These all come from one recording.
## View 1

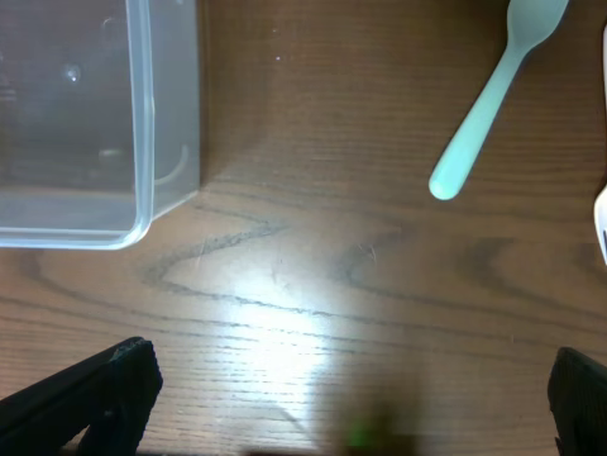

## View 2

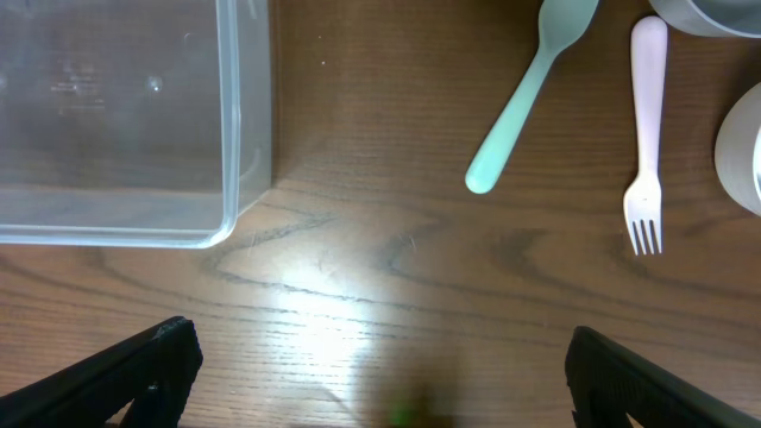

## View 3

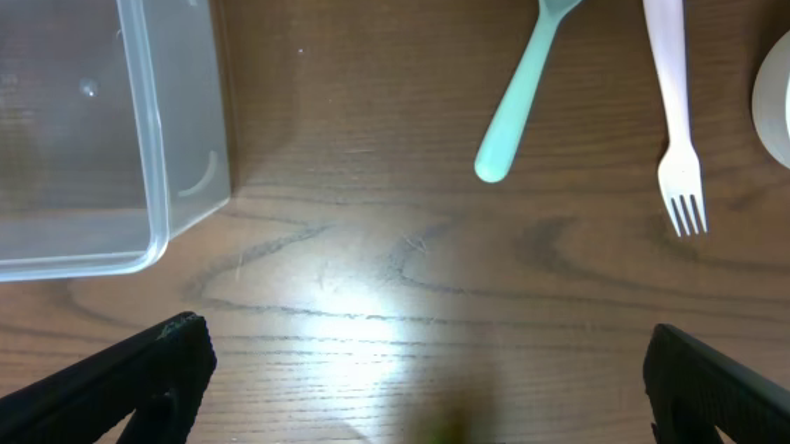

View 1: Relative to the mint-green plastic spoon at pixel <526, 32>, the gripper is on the left.
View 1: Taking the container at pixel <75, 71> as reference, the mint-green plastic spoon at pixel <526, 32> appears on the right side in the photo.
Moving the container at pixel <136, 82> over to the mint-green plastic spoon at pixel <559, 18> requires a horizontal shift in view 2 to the right.
